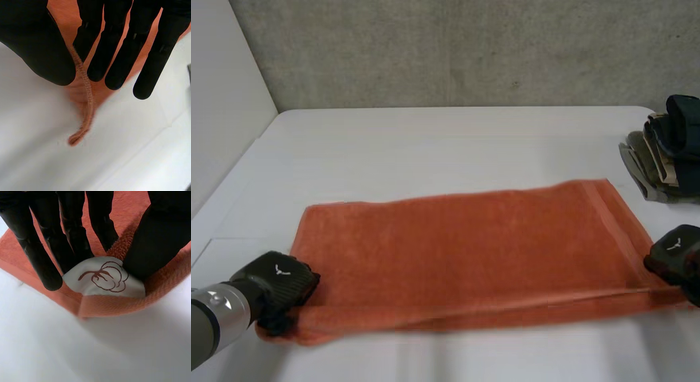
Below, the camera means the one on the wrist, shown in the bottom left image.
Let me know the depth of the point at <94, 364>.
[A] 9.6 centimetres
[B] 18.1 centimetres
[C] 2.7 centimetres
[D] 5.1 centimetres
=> [B]
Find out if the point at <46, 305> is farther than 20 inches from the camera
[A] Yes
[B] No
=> [B]
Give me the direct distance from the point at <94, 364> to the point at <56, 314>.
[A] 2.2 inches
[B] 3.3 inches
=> [B]
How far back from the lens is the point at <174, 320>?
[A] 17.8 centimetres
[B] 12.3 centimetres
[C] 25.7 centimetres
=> [A]
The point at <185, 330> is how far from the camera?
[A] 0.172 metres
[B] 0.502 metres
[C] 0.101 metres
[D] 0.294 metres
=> [A]
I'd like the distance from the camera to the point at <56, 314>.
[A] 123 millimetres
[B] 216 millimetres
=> [B]
